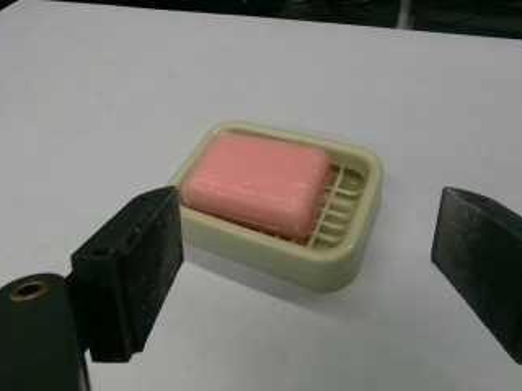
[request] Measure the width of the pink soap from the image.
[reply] roughly 3.0 in
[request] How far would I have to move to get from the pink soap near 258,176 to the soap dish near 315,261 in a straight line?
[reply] roughly 2.2 in
